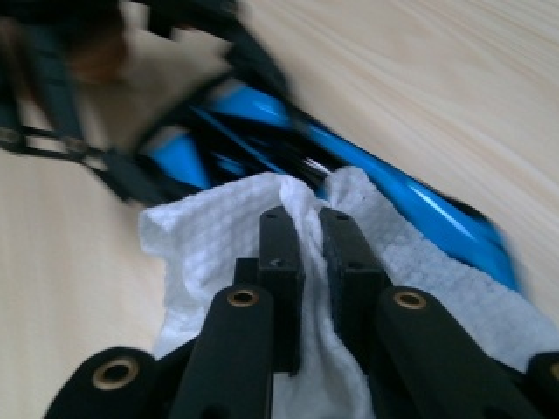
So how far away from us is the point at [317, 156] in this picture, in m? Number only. 0.138
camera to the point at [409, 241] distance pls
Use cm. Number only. 10.1
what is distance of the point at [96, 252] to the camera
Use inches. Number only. 6.6
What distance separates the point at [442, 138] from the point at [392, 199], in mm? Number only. 71
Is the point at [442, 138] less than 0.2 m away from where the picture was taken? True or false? true
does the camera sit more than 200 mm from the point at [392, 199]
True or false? false
